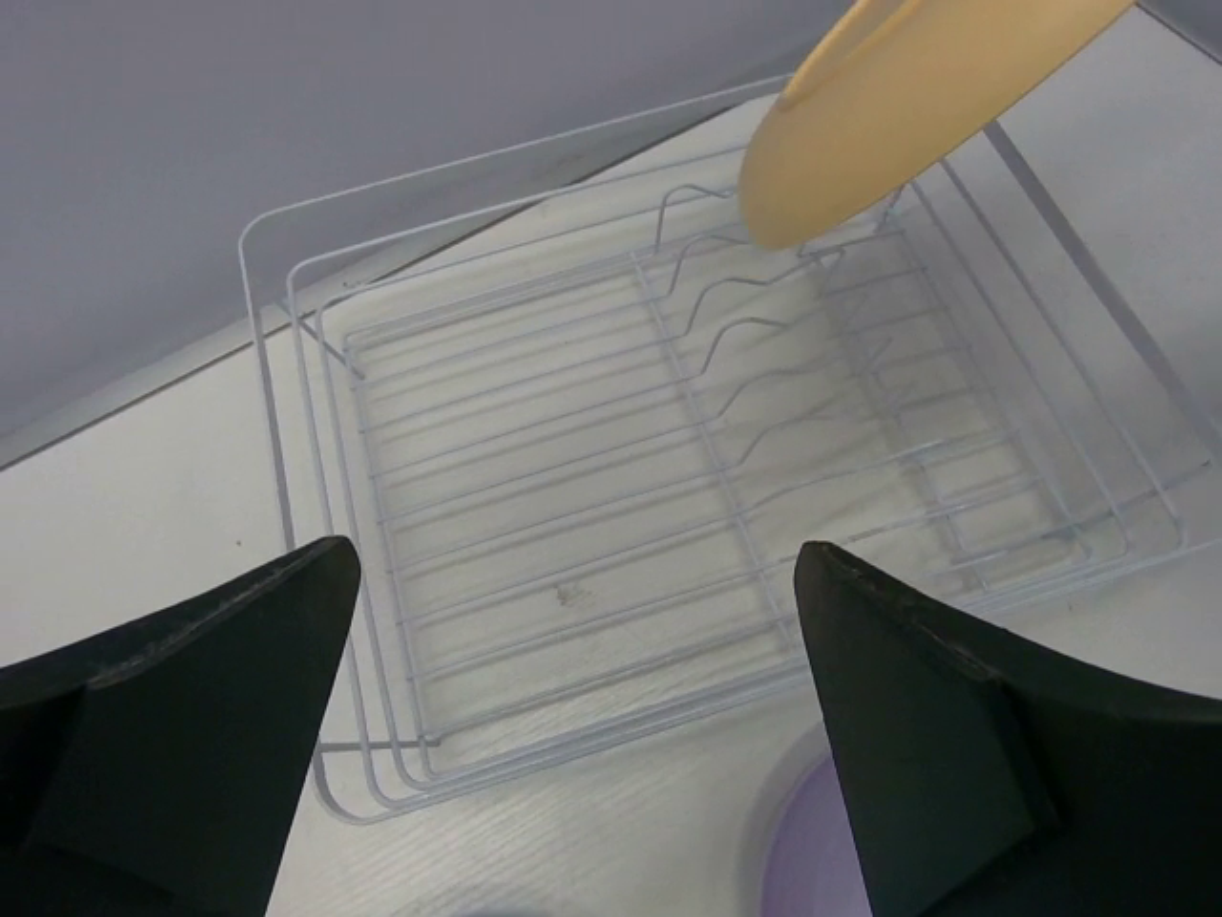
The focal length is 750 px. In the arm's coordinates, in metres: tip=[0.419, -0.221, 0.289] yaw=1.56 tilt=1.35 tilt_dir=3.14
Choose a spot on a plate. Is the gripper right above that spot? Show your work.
Plate: at (917, 98)
Where the gripper would land: (612, 732)
Gap right in the picture ≈ 0.088 m
Gap up in the picture ≈ 0.124 m
Picture right, in the arm's axes = (cos(yaw), sin(yaw)) = (cos(1.56), sin(1.56)) = (0.011, 1.000)
Picture up, in the arm's axes = (-sin(yaw), cos(yaw)) = (-1.000, 0.011)
Move = gap right * picture right + gap up * picture up = 0.088 * (0.011, 1.000) + 0.124 * (-1.000, 0.011) = (-0.123, 0.089) m
Goal = tip + move = (0.419, -0.221) + (-0.123, 0.089) = (0.296, -0.132) m
Length of the move = sqrt((-0.123)^2 + 0.089^2) = 0.152 m
Lined up (within 0.02 m)? 0.152 >= 0.02, so no
